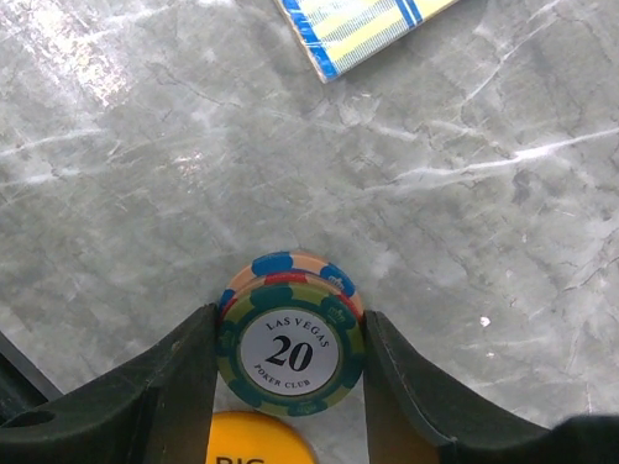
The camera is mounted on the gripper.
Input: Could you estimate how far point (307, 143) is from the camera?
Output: 137 mm
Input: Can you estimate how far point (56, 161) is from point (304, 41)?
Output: 74 mm
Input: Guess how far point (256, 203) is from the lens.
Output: 142 mm
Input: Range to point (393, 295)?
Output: 149 mm
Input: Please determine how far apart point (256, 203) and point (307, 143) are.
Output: 21 mm
